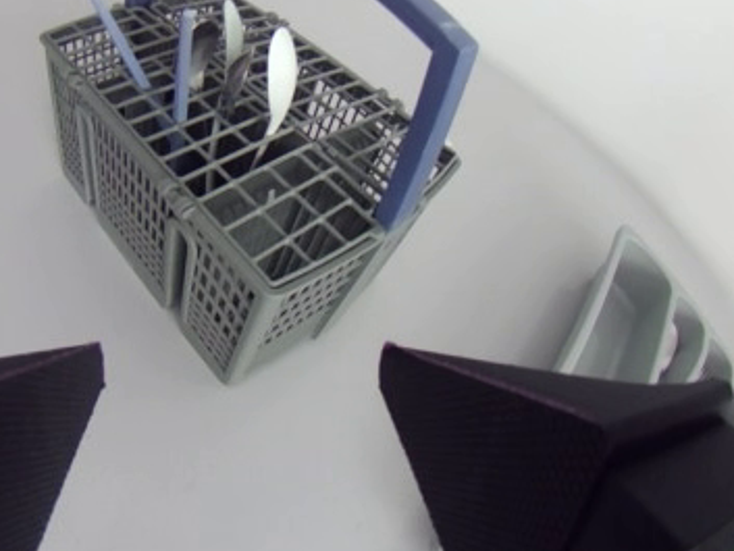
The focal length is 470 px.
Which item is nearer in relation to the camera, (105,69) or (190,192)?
(190,192)

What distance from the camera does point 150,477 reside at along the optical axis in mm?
218

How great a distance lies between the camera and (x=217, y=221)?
176 mm

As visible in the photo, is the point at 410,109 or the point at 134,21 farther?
the point at 410,109

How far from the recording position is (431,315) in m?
0.350

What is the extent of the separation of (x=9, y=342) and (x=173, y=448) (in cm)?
11.8

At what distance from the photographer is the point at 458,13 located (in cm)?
64.8

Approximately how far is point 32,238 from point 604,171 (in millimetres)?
679

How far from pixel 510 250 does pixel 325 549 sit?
299 mm

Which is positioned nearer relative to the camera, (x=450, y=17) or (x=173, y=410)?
(x=450, y=17)

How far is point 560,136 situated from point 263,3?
0.445 meters

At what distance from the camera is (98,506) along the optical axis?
197 mm

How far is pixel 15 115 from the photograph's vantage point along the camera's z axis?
0.301 meters

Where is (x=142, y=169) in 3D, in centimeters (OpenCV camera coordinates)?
(-9.9, -4.7, 18.9)

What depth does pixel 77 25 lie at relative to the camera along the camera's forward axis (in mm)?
214

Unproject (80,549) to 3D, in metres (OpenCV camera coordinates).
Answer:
(-0.135, 0.148, 0.181)

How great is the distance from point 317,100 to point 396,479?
0.225 meters

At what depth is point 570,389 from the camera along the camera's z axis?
0.209ft

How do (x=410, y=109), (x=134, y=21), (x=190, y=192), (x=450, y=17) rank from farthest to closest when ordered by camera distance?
(x=410, y=109), (x=134, y=21), (x=190, y=192), (x=450, y=17)

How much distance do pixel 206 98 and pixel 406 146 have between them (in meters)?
0.108

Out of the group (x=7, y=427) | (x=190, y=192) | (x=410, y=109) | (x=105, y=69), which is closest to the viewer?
(x=7, y=427)

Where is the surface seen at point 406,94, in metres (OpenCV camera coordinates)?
(0.052, -0.203, 0.514)

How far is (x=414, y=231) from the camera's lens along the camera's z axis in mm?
390
